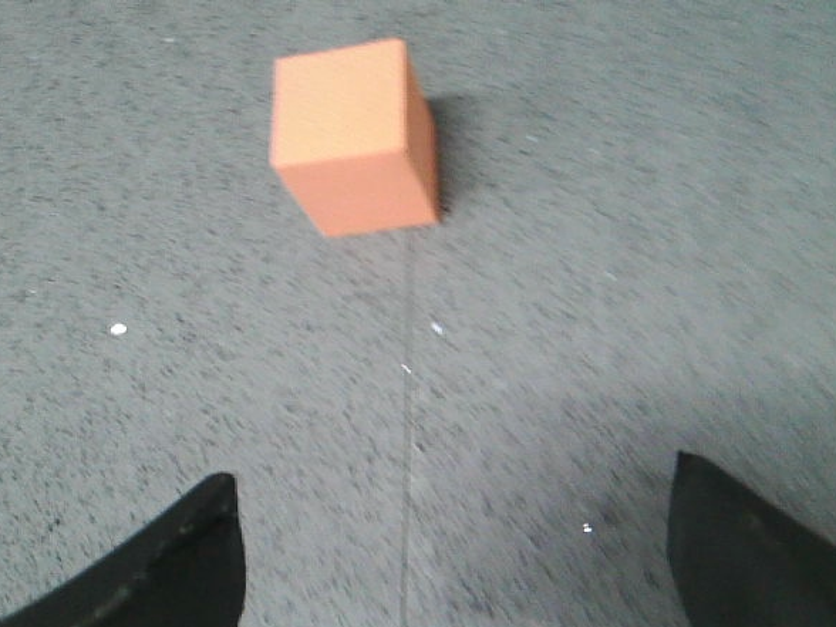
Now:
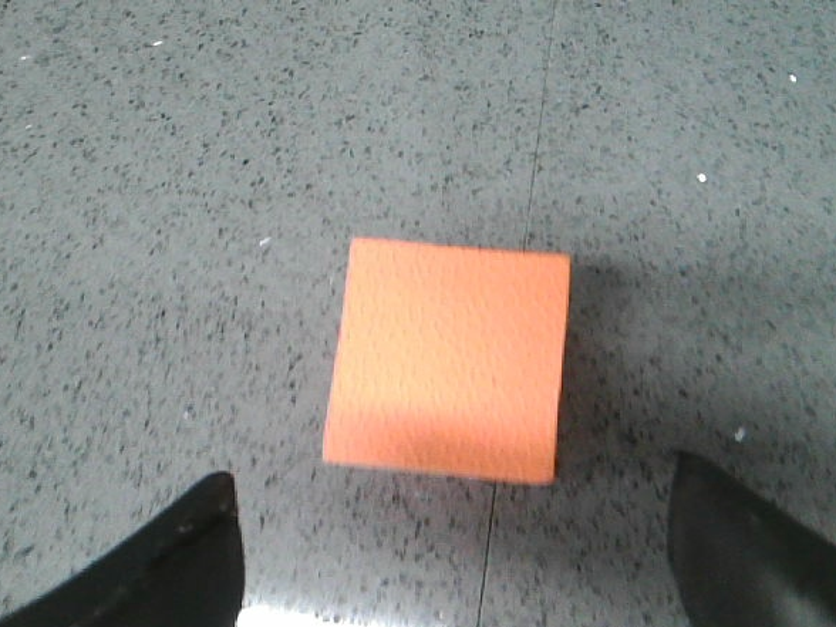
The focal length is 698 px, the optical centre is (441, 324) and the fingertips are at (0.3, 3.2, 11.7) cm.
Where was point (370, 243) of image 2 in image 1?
[287, 58]
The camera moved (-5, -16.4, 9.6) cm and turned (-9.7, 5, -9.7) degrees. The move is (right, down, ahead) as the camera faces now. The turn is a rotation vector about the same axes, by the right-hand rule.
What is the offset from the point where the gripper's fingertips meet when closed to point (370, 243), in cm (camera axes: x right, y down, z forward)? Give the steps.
In image 1: (287, 58)
Lens distortion: small
Without the rotation = (287, 58) rotated by (9.7, -5, 9.7) degrees = (269, -127)
Shift in y = -127 - 243 = -370 px
Pixels from centre = -127 - 324 = -451 px
Depth = (focal length × move down - pixels from centre × move ahead) / shift = (698 × (-16.4) - (-451) × 9.6) / (-370) = (-11447.2 - (-4329.6)) / (-370) = -7117.6 / (-370) = 19.2 cm
Right of the camera = (x - centre x) × depth / focal length = (370 - 441) × 19.2 / 698 = -2.0 cm
Down from the camera = (y - centre y) × depth / focal length = (243 - 324) × 19.2 / 698 = -2.2 cm
From the fingertips = (right, down, depth) - fingertips = (-2.0, -2.2, 19.2) - (0.3, 3.2, 11.7) = (-2.3, -5.4, 7.5) cm
Would the fingertips close on that exact spot? no
